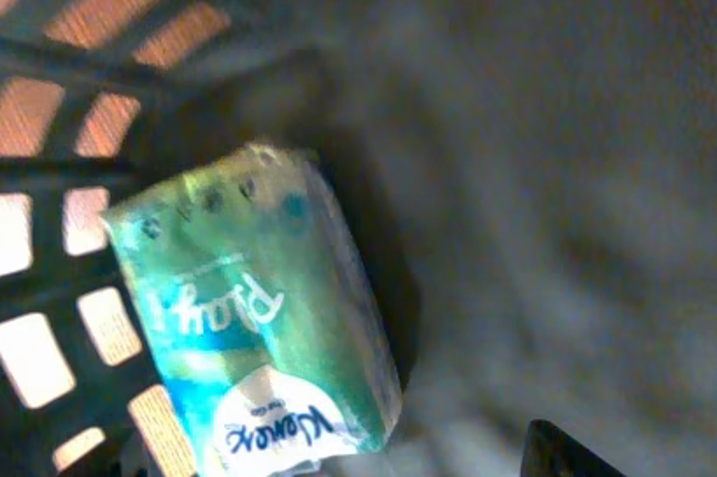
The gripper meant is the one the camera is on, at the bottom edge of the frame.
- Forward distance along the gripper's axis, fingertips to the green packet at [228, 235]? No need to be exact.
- 4 cm
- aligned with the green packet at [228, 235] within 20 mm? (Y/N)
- N
